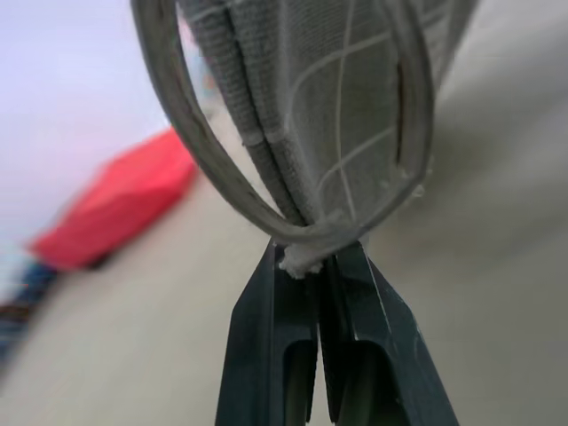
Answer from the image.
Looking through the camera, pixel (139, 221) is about 36.6 centimeters away.
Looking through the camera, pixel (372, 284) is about 6.6 centimeters away.
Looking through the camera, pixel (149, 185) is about 36.3 centimeters away.
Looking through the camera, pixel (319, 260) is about 6.6 centimeters away.
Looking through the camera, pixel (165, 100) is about 5.5 centimeters away.
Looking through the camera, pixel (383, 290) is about 6.6 centimeters away.
